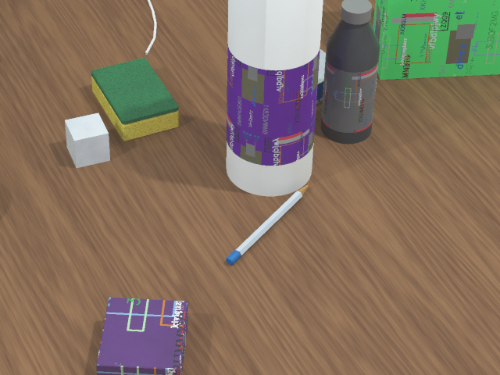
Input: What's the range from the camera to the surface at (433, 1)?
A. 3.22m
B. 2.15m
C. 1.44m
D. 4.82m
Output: C
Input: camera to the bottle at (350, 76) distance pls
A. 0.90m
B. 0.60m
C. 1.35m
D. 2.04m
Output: C
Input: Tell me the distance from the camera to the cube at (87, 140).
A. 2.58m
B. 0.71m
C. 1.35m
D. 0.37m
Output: C
